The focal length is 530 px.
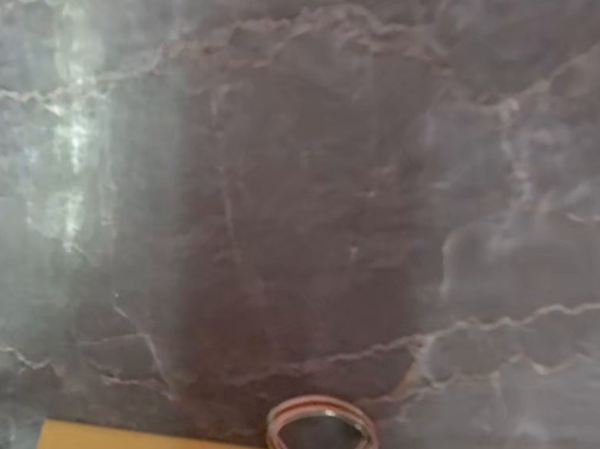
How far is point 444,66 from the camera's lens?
116 millimetres

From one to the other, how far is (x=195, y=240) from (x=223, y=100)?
2.6 centimetres

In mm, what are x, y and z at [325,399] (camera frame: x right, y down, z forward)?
(4, 34, 115)

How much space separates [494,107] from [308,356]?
5.5cm

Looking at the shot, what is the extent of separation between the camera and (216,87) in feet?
0.35

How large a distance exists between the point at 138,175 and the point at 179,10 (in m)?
0.03

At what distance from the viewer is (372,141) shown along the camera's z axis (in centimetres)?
11.4

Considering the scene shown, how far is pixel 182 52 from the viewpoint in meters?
0.10

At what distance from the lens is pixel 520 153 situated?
12.0cm

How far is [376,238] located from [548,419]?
0.05m

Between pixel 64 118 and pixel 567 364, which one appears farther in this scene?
pixel 567 364

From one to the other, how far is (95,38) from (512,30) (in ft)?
0.25

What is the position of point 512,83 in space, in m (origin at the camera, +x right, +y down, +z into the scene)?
(0.035, -0.023, 0.119)

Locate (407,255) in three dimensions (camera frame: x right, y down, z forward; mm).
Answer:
(19, 6, 117)

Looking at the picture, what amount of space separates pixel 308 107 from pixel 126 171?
0.04 m

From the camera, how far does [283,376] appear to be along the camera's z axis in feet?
0.37

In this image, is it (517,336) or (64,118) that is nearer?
(64,118)

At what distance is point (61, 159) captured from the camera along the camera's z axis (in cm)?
10.0

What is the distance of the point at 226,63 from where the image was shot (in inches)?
4.18

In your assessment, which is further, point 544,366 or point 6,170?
point 544,366

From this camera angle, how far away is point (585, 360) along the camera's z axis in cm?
12.6
